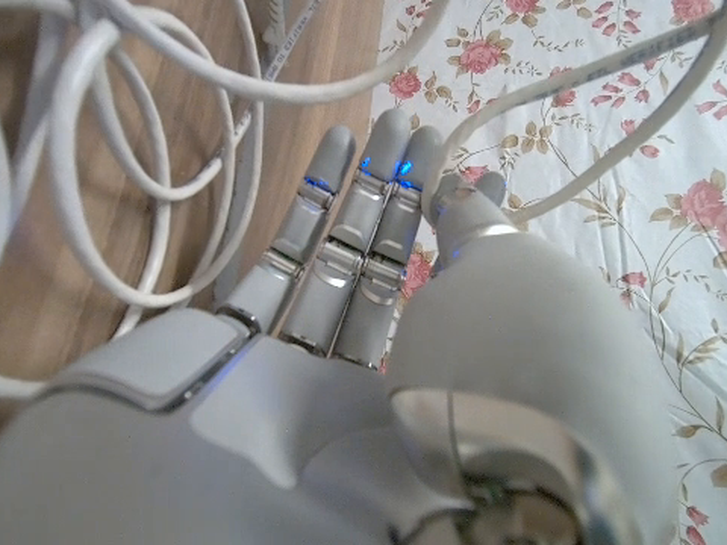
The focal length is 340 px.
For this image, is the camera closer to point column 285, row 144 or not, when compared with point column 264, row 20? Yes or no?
no
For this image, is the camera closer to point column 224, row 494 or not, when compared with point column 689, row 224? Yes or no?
yes
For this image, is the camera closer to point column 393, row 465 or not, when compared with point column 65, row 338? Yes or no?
yes
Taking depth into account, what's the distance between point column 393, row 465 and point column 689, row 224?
Somewhere around 20.9 inches.
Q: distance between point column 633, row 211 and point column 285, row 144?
Around 17.0 inches.
